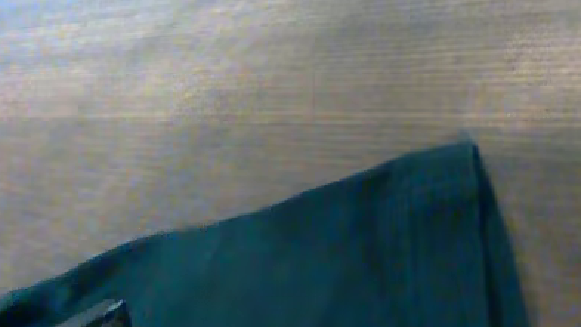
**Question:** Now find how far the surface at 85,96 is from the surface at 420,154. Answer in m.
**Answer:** Around 0.182 meters.

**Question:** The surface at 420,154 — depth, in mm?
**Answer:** Estimated at 157 millimeters.

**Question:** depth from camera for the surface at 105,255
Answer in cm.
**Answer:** Around 21.1 centimeters.

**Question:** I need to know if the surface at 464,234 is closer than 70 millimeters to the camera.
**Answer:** No

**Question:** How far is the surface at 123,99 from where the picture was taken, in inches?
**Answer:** I'd estimate 9.6 inches.

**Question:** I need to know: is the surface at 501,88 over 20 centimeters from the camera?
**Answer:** No

